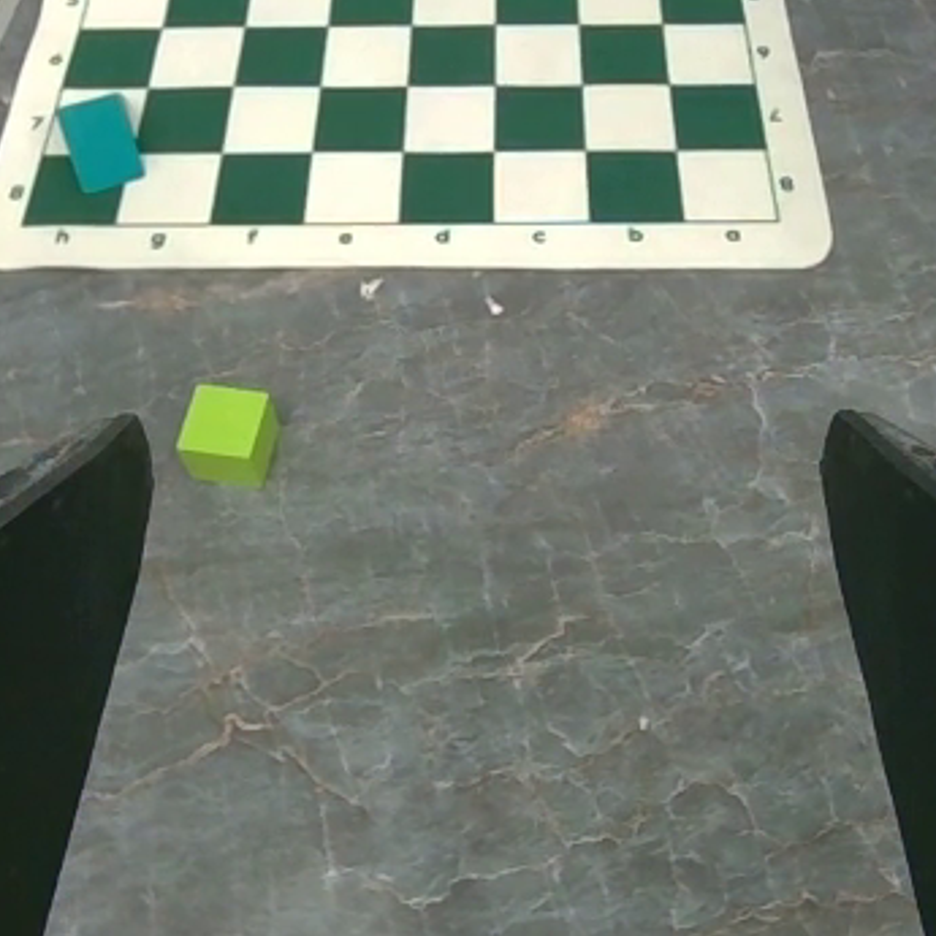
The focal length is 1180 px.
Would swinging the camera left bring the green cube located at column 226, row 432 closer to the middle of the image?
Yes.
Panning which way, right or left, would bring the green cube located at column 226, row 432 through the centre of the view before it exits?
Left.
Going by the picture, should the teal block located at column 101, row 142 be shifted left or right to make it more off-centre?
Left.
